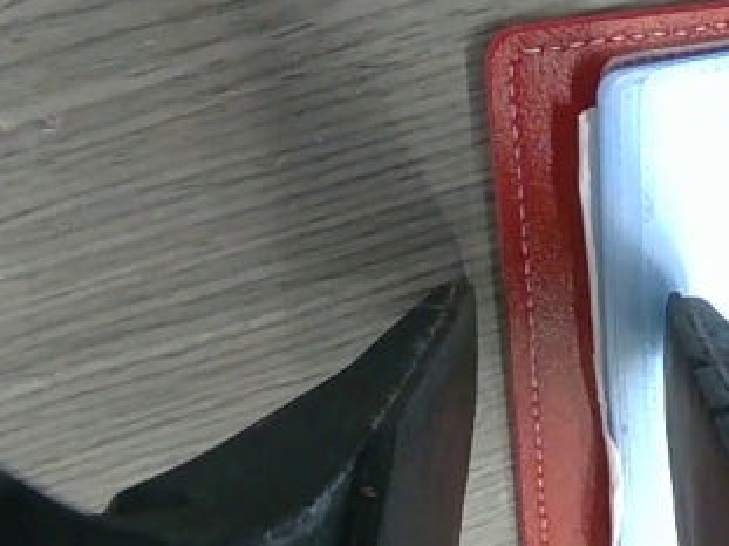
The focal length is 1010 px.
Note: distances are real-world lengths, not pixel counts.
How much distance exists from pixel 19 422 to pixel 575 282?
7.9 cm

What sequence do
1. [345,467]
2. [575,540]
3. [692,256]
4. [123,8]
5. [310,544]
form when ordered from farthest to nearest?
[575,540] → [692,256] → [123,8] → [345,467] → [310,544]

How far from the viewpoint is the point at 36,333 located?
0.146 m

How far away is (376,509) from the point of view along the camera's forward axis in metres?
0.082

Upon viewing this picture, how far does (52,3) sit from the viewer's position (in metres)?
0.126

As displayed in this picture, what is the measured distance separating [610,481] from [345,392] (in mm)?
76

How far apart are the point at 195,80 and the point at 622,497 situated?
0.309ft

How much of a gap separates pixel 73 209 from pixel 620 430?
8.6 centimetres

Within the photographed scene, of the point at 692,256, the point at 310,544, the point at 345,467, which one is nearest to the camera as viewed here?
the point at 310,544

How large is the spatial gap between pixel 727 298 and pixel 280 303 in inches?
2.65

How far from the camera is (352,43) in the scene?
132mm

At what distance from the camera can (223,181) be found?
5.48 inches

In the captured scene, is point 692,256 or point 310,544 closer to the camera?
point 310,544

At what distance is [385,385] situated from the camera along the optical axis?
0.107 meters

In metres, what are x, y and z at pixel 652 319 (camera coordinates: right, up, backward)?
(0.044, -0.007, -0.151)

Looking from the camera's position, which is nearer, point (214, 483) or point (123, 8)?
point (214, 483)

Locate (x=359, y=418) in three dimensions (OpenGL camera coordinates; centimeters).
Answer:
(0.0, -1.3, -9.9)

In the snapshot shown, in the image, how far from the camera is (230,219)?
0.142m

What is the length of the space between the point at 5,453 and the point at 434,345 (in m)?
0.068

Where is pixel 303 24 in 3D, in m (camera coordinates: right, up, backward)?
(-0.007, 0.031, -0.130)

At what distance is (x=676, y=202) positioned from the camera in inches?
5.63

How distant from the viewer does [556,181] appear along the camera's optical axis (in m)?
0.143

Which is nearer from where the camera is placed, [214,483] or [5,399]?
[214,483]
